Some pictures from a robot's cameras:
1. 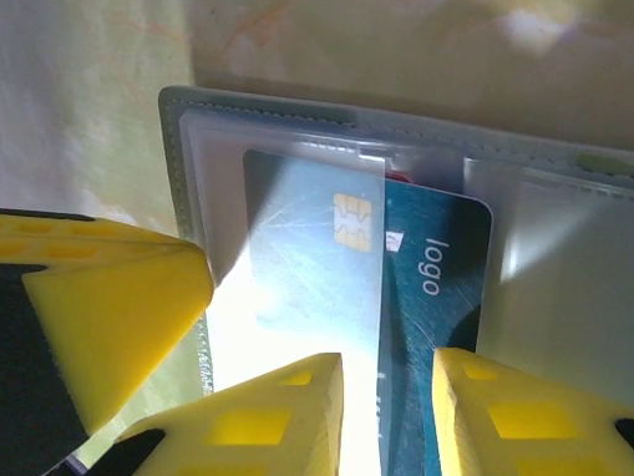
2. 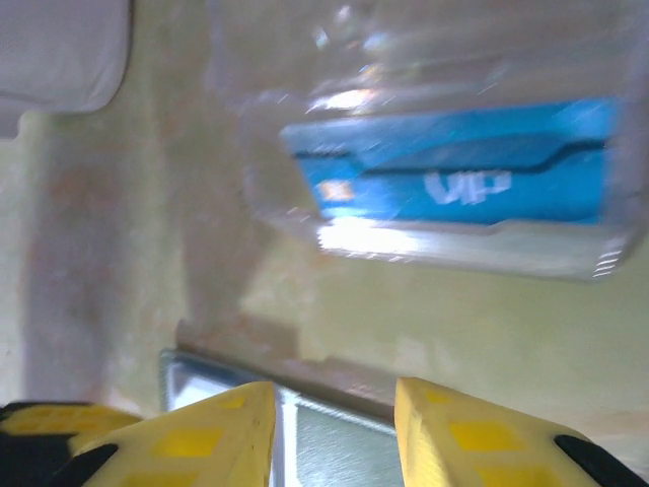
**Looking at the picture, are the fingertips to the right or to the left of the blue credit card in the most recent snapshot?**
Left

